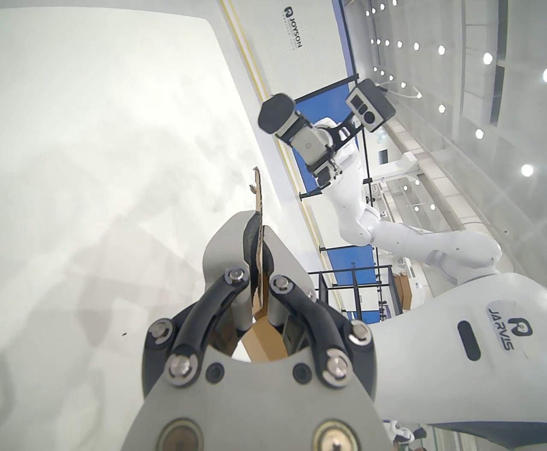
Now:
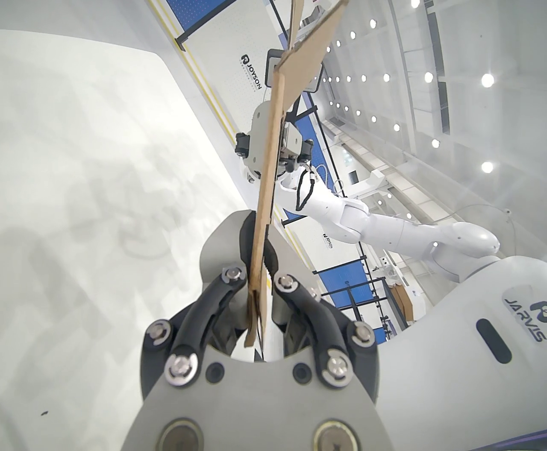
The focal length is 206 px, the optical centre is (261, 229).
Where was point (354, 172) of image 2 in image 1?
[384, 151]
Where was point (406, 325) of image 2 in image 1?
[400, 312]
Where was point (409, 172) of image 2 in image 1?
[444, 160]
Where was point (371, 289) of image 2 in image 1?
[376, 274]
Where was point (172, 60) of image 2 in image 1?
[209, 6]
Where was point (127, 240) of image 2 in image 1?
[176, 211]
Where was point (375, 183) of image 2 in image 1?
[405, 167]
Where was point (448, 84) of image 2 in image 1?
[507, 71]
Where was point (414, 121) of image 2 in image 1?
[462, 105]
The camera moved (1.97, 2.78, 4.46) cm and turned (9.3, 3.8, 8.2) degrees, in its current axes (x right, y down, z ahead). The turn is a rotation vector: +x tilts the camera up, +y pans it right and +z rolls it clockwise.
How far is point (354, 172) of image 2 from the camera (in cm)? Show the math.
In image 1: (384, 151)
Lens distortion: small
With the camera's turn undone = (384, 151) rotated by (-9.3, -3.8, -8.2) degrees = (352, 175)
Disparity in y = 175 − 172 = 3 px, too small to triangulate
Estimated depth ≈ 597.0 cm
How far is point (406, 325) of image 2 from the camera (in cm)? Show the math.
In image 1: (400, 312)
Lens distortion: too large to triangulate
Estimated depth ≈ 154.9 cm
